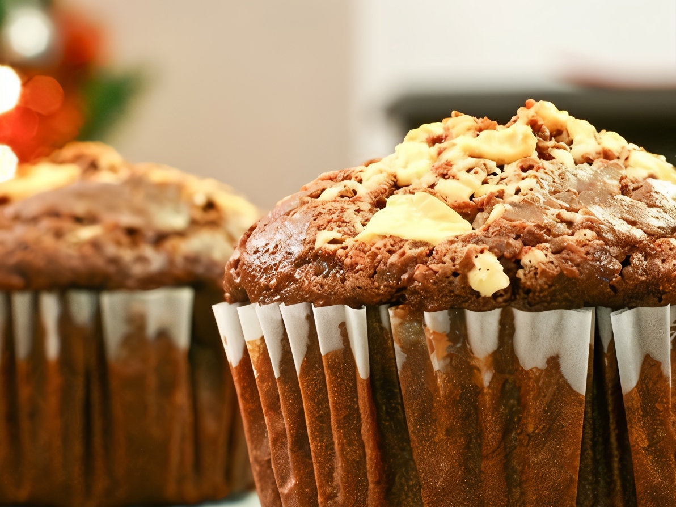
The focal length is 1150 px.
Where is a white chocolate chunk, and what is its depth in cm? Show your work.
Location: (415, 219)
Edges: (364, 227), (465, 220)
Apparent size = √((465 - 364)² + (227 - 220)²) = 101 px
Real size ≈ 1.5 cm
Distance = focal length · real size / apparent size = 1150 · 1.5 / 101 = 17.1 cm
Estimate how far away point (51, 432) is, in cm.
21.1
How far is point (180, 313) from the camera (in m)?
0.211
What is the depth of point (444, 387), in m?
0.168
